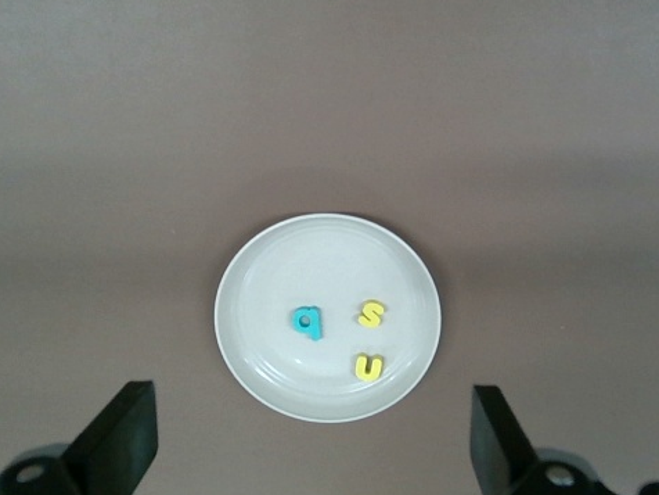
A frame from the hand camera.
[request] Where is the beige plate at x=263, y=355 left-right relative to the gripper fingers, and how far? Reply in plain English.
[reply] From here, 0.069 m left.
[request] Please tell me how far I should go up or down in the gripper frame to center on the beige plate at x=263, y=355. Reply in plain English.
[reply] The gripper should go 0.119 m down.
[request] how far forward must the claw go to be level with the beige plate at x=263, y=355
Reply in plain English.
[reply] Looks like 0.318 m.
